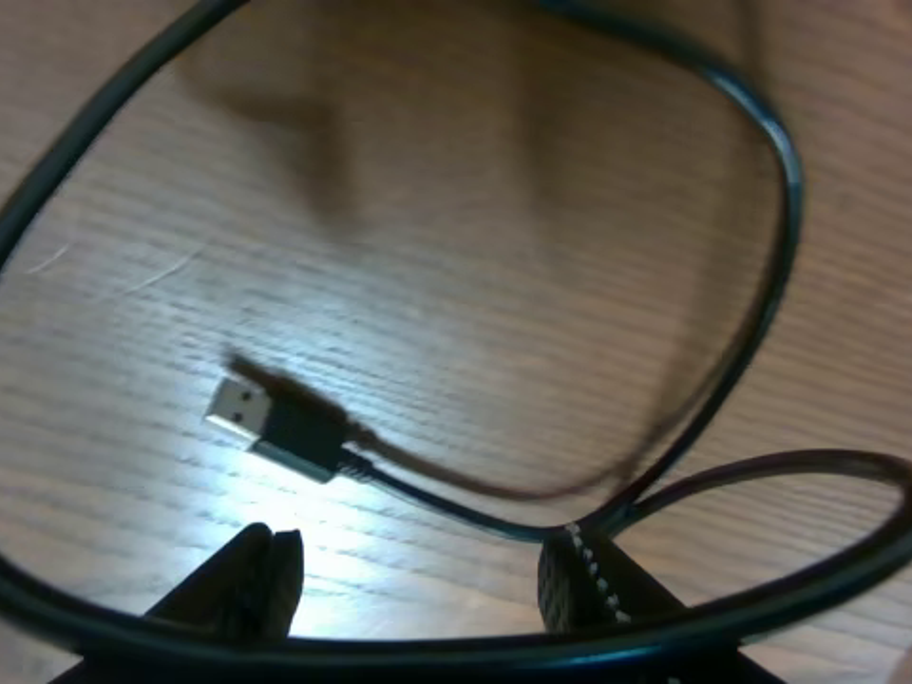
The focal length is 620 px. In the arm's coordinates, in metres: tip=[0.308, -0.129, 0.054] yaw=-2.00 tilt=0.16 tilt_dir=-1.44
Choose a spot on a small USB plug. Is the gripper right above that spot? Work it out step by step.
Small USB plug: pixel (293, 426)
Going straight down, the gripper lands at: (384, 384)
Gap right in the picture ~ -0.022 m
Gap up in the picture ~ -0.007 m
Picture right, in the arm's axes = (cos(yaw), sin(yaw)) = (cos(-2.00), sin(-2.00)) = (-0.416, -0.909)
Picture up, in the arm's axes = (-sin(yaw), cos(yaw)) = (0.909, -0.416)
Move = gap right * picture right + gap up * picture up = -0.022 * (-0.416, -0.909) + (-0.007) * (0.909, -0.416) = (0.003, 0.023) m
New position = tip + move = (0.308, -0.129) + (0.003, 0.023) = (0.311, -0.106) m
Distance to move = sqrt(0.003**2 + 0.023**2) = 0.023 m
Lined up (within 0.02 m)? 0.023 >= 0.02, so no
